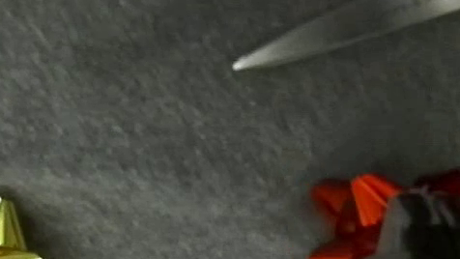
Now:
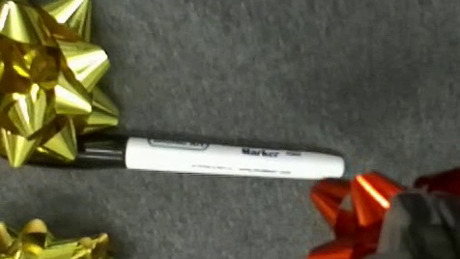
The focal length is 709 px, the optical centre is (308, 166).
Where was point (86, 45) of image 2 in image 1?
[19, 256]
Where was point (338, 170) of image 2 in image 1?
out of view
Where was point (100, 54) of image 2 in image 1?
out of view
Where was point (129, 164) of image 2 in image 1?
out of view
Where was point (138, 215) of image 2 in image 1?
out of view
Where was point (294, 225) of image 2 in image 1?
out of view
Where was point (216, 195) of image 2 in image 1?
out of view
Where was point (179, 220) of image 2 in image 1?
out of view
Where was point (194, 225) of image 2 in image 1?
out of view
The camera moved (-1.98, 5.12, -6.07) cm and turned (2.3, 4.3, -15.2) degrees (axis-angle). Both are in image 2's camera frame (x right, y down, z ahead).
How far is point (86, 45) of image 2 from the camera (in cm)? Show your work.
Match in image 1: (19, 256)
Lens distortion: small
With the camera's turn undone = (19, 256) rotated by (-2.3, -4.3, 15.2) degrees = (-64, 199)
Parallax in y = 199 - 45 = 154 px
Pixels from centre = 199 - 166 = 33 px
Depth = (focal length · move down - pixels from centre · move ahead) / parallax = (709 · 5.12 - 33 · (-6.07)) / 154 = (3630.08 - (-200.31)) / 154 = 3830.39 / 154 = 24.9 cm
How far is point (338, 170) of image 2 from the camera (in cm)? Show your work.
Match in image 1: out of view, so can't triangulate
Depth by eye ≈ 28.7 cm
